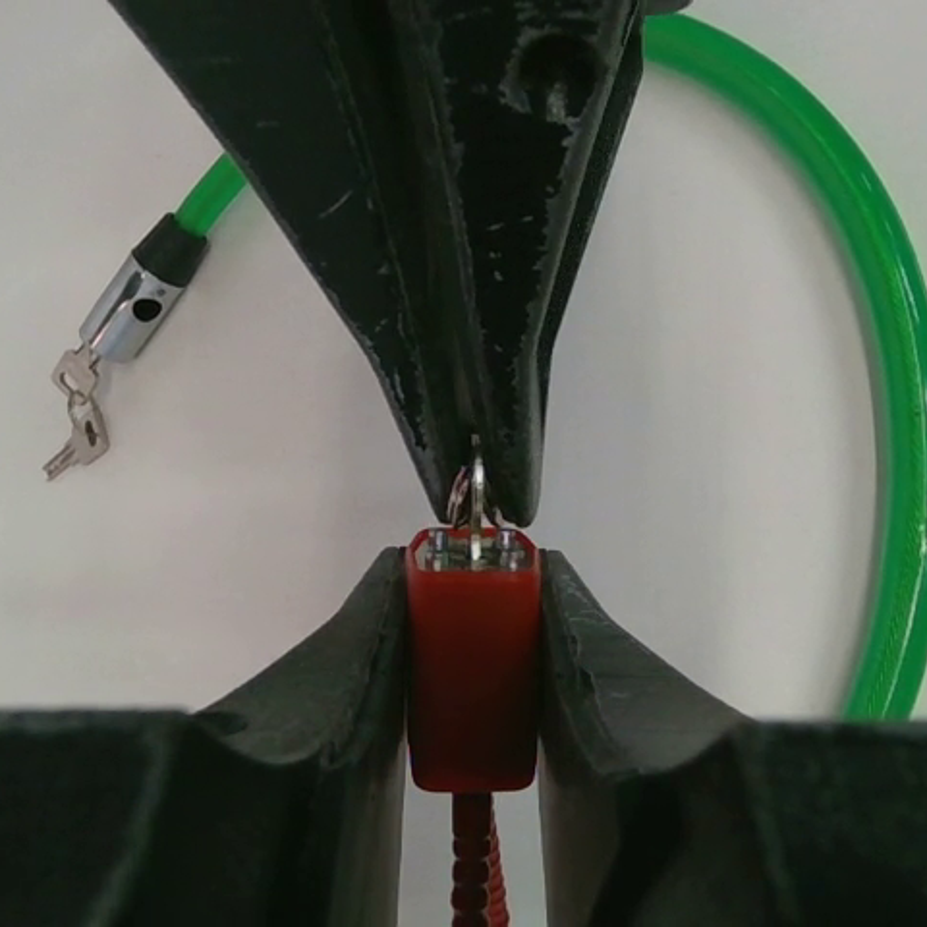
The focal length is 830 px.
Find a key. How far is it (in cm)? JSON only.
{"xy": [84, 449], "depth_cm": 32.6}
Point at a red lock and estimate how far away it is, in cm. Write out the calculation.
Position in the image: (470, 584)
Opposite edges: (473, 539), (473, 792)
Apparent span = 792 - 539 = 253 px
Physical span ~ 3.4 cm
Distance = focal length * physical span / apparent span = 830 * 3.4 / 253 = 11.2 cm
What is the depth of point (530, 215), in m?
0.09
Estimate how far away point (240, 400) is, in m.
0.29
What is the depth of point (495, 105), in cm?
7.8
